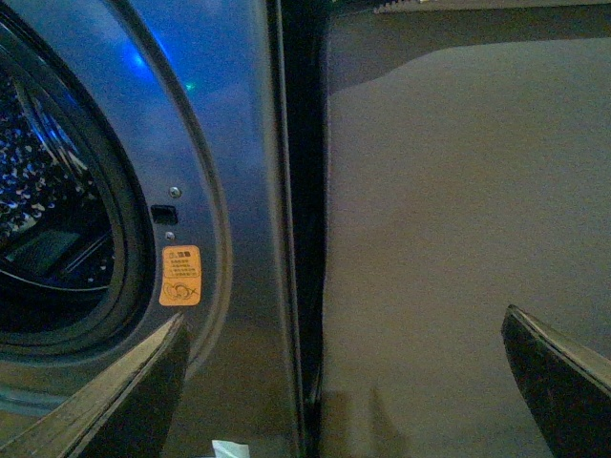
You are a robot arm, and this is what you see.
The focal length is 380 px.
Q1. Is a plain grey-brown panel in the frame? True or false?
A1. true

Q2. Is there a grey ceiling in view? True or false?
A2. false

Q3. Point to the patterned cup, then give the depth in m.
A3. not found

